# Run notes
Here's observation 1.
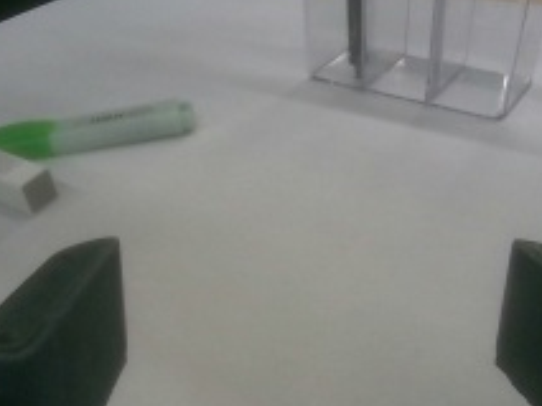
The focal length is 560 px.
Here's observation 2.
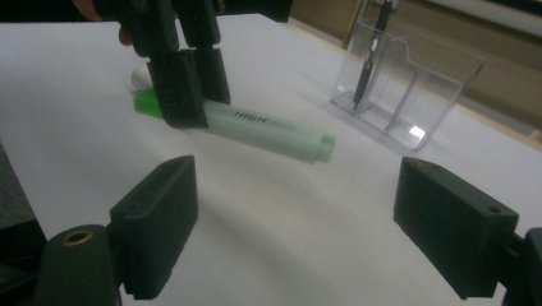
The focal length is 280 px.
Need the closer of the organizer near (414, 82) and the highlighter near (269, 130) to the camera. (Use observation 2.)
the highlighter

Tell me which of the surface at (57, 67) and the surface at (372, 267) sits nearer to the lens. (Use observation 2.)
the surface at (372, 267)

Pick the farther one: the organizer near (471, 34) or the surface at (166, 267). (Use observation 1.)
the organizer near (471, 34)

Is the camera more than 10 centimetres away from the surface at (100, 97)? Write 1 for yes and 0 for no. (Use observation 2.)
1

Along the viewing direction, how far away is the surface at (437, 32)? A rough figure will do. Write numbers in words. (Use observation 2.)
one hundred forty-seven centimetres

